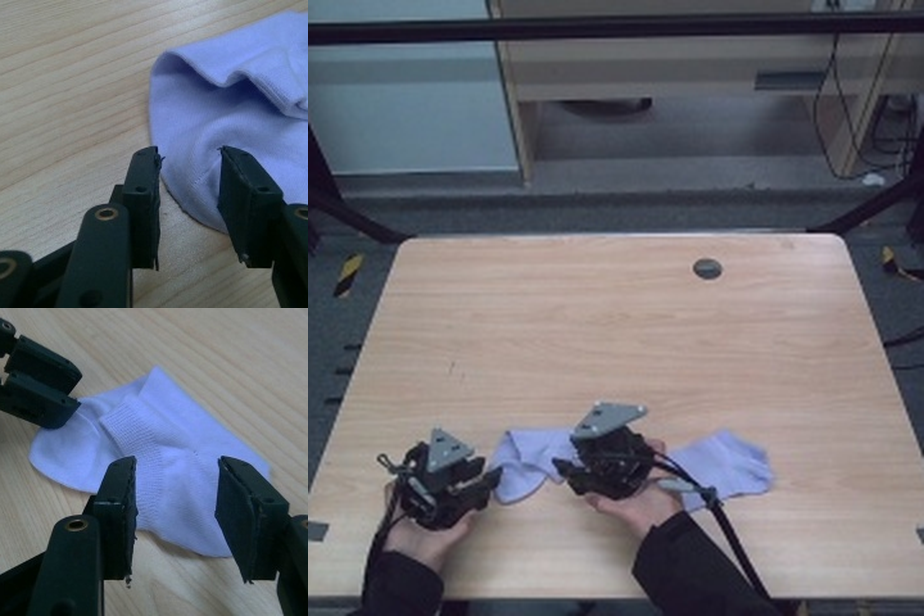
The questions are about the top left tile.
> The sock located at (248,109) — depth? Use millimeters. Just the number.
107
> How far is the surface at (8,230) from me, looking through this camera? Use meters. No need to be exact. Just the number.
0.11
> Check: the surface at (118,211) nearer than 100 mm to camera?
yes
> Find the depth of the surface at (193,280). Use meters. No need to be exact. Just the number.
0.10
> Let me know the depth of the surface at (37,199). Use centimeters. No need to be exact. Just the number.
12
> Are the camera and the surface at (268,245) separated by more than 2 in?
yes
